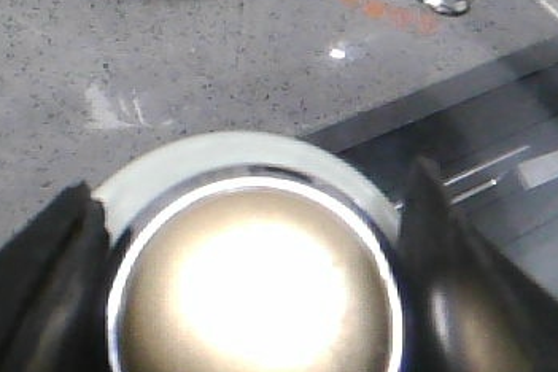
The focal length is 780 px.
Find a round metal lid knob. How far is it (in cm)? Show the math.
Position in the image: (256, 317)
Opposite edges: (110, 354), (397, 297)
Size in pixels = √((397 - 110)² + (354 - 297)²) = 293 px
Physical size ≈ 3.9 cm
Distance = focal length · physical size / size in pixels = 780 · 3.9 / 293 = 10.4 cm
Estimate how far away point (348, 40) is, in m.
0.364
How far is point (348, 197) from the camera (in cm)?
11.5
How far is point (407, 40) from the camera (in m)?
0.369
